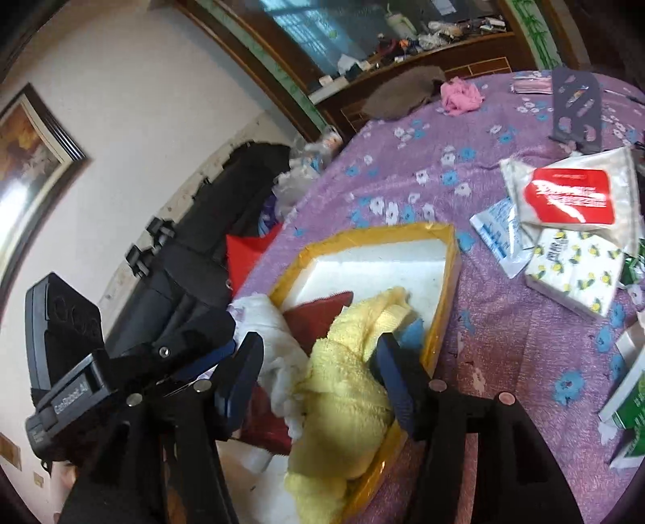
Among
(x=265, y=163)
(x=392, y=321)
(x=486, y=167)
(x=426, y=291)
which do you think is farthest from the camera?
(x=265, y=163)

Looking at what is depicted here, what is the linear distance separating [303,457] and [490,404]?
8.7 centimetres

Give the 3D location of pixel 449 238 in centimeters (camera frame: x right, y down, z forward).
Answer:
(9.6, -2.6, 16.7)

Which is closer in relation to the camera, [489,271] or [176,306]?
[489,271]

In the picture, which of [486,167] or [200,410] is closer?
[200,410]

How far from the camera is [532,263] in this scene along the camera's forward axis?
0.125 m

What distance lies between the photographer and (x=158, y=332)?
3.017 feet

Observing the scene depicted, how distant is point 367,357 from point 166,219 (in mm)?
1374

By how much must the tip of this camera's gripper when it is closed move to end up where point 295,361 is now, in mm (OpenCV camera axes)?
(-16, 17, 13)

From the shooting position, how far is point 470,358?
126 millimetres

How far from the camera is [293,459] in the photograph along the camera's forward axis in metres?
0.097

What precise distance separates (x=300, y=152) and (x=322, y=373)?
4.300ft

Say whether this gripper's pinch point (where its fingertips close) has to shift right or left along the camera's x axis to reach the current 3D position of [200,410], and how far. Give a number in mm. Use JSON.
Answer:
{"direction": "left", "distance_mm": 39}

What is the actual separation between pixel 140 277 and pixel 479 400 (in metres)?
1.268

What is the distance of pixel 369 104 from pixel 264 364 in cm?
65.2

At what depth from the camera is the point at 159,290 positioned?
0.938 meters

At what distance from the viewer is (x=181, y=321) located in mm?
966

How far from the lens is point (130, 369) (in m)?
0.073

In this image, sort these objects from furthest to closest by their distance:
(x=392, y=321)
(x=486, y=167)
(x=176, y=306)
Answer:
(x=176, y=306) > (x=486, y=167) > (x=392, y=321)

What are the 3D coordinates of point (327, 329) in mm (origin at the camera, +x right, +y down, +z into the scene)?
(6, 50, 214)

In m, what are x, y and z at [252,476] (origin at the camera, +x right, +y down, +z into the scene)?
(-0.058, 0.175, 0.154)

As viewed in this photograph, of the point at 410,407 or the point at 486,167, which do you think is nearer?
the point at 410,407

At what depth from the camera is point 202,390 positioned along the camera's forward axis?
72 mm

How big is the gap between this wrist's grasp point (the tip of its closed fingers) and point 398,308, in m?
0.057

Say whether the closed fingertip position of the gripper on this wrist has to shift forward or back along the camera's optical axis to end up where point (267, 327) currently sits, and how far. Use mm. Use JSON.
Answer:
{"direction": "forward", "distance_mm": 48}

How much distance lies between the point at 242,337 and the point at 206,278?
3.201 feet

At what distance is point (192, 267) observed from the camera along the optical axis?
102.7 cm
